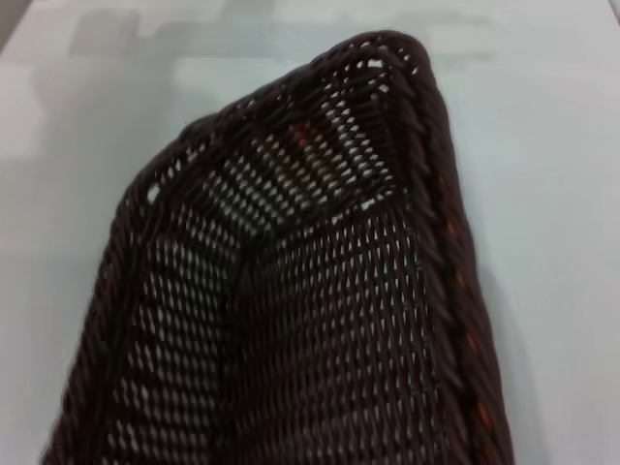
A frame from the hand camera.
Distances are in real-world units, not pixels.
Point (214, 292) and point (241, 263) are 27 mm apart.
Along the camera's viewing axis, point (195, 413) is 305 mm out.
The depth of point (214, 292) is 340 mm.
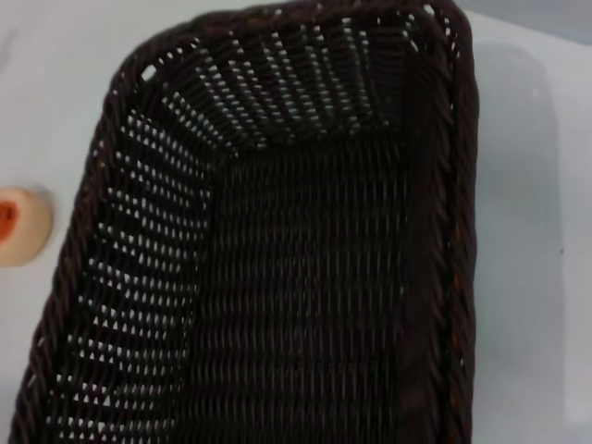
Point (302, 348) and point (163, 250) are 104 mm apart.
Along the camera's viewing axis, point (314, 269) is 334 mm out.
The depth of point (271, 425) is 310 mm.
